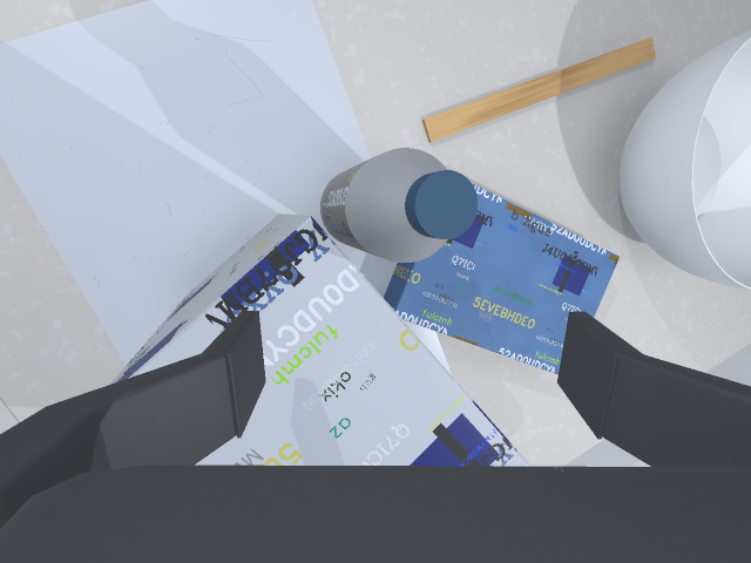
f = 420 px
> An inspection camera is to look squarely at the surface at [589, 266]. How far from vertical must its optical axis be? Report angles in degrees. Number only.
0
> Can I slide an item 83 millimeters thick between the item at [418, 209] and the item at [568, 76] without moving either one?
No.
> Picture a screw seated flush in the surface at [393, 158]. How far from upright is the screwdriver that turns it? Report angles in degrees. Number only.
61
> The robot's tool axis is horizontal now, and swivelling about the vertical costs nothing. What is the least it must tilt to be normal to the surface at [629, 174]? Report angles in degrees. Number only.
26
